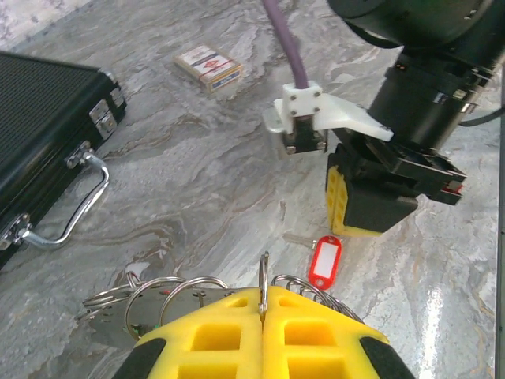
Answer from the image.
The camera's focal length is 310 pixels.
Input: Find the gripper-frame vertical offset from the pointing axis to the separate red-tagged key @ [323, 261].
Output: It's 10.5 cm down in the gripper's frame.
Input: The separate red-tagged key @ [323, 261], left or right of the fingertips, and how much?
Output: 5.7 cm to the right, approximately.
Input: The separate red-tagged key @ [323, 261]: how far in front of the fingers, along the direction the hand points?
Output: About 15.3 cm along the axis.
